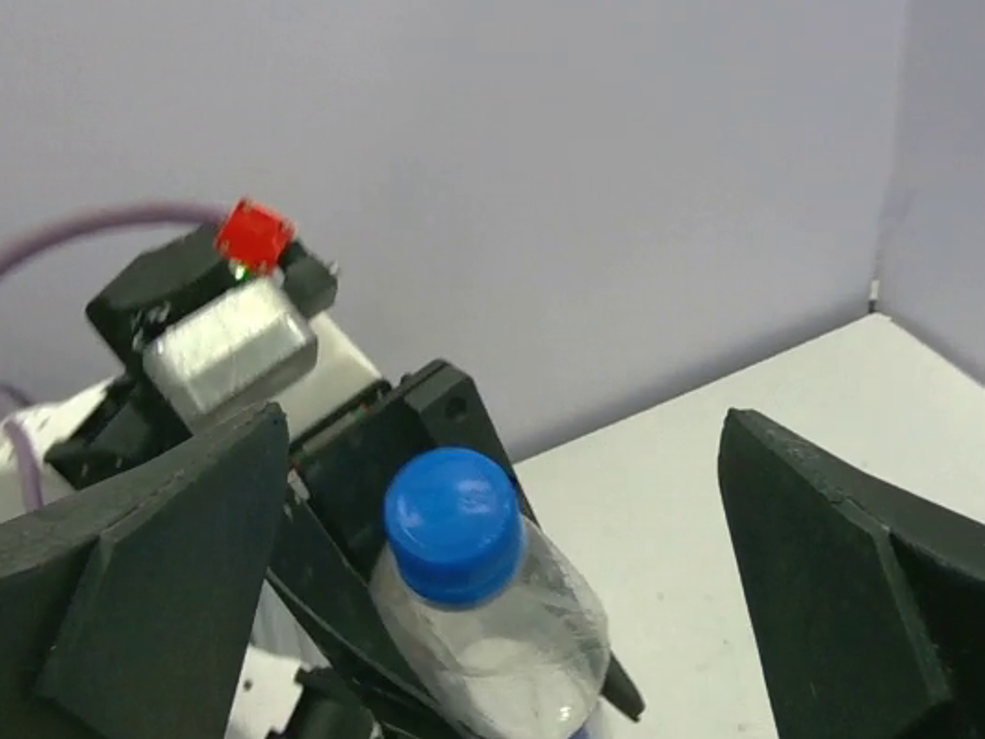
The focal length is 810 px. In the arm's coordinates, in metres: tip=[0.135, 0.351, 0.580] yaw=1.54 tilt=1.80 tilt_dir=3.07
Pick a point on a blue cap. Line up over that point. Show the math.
Blue cap: at (449, 509)
Spot straight below the gripper: (568, 716)
Gap right in the picture ≈ -0.016 m
Gap up in the picture ≈ 0.009 m
Picture right, in the arm's axes = (cos(yaw), sin(yaw)) = (cos(1.54), sin(1.54)) = (0.031, 1.000)
Picture up, in the arm's axes = (-sin(yaw), cos(yaw)) = (-1.000, 0.031)
Move = gap right × picture right + gap up × picture up = -0.016 × (0.031, 1.000) + 0.009 × (-1.000, 0.031) = (-0.009, -0.016) m
Target = tip + move = (0.135, 0.351) + (-0.009, -0.016) = (0.126, 0.335) m
Distance to move = √((-0.009)² + (-0.016)²) = 0.018 m
Lined up already (within 0.02 m)? 0.018 < 0.02, so yes
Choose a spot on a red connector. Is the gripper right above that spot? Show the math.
Red connector: at (258, 231)
Spot straight below the gripper: (568, 716)
Gap right in the picture ≈ -0.074 m
Gap up in the picture ≈ 0.096 m
Picture right, in the arm's axes = (cos(yaw), sin(yaw)) = (cos(1.54), sin(1.54)) = (0.031, 1.000)
Picture up, in the arm's axes = (-sin(yaw), cos(yaw)) = (-1.000, 0.031)
Move = gap right × picture right + gap up × picture up = -0.074 × (0.031, 1.000) + 0.096 × (-1.000, 0.031) = (-0.098, -0.071) m
Target = tip + move = (0.135, 0.351) + (-0.098, -0.071) = (0.037, 0.280) m
Distance to move = √((-0.098)² + (-0.071)²) = 0.121 m
Lined up (within 0.02 m)? 0.121 ≥ 0.02, so no
